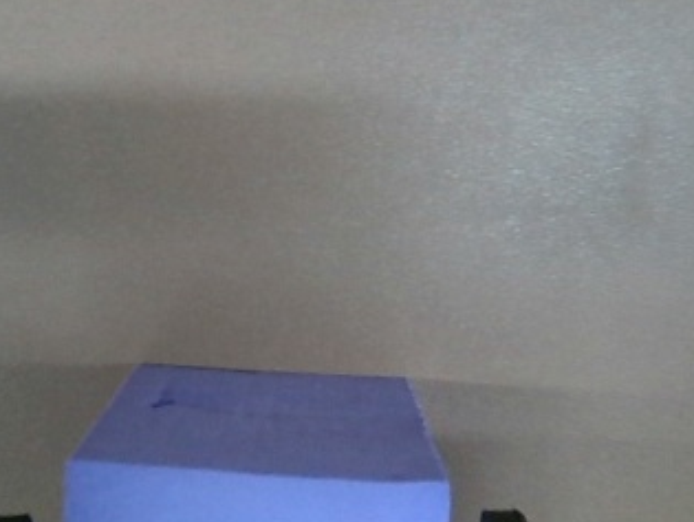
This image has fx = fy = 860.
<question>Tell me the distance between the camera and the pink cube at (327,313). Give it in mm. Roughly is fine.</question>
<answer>I can't spot any pink cube.</answer>
<question>What distance is the surface at (443,82) from the camera at in mm? Roughly is fine.</question>
<answer>181 mm from the camera.</answer>
<question>Give the pixel coordinates of a loose purple cube.</question>
<answer>(258,454)</answer>
